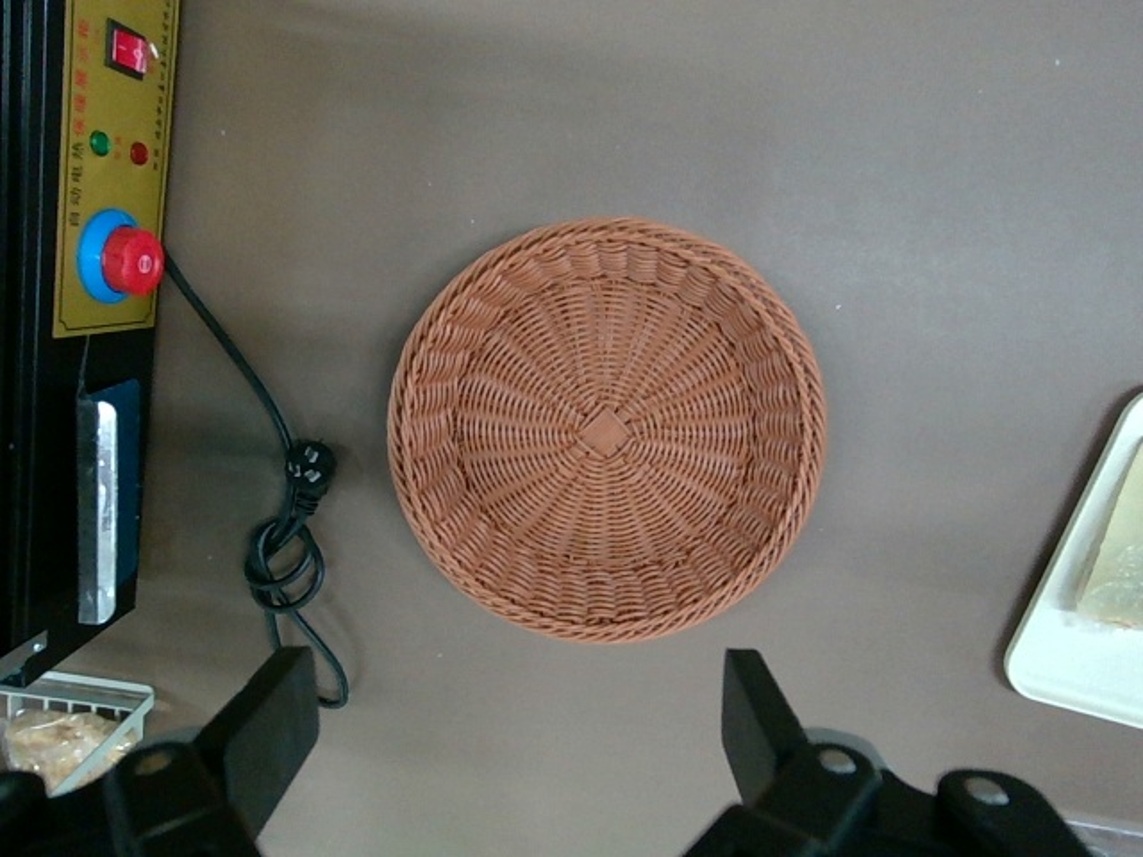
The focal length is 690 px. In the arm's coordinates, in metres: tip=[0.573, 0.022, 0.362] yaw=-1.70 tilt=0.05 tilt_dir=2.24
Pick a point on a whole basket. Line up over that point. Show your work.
Whole basket: pixel (609, 402)
Going straight down, the gripper lands at: (572, 414)
Gap right in the picture ≈ 0.027 m
Gap up in the picture ≈ 0.010 m
Picture right, in the arm's axes = (cos(yaw), sin(yaw)) = (cos(-1.70), sin(-1.70)) = (-0.129, -0.992)
Picture up, in the arm's axes = (-sin(yaw), cos(yaw)) = (0.992, -0.129)
Move = gap right × picture right + gap up × picture up = 0.027 × (-0.129, -0.992) + 0.010 × (0.992, -0.129) = (0.006, -0.028) m
Target = tip + move = (0.573, 0.022) + (0.006, -0.028) = (0.579, -0.006) m
Distance to move = √(0.006² + (-0.028)²) = 0.029 m
Lined up before the move (within 0.02 m)? 0.029 ≥ 0.02, so no
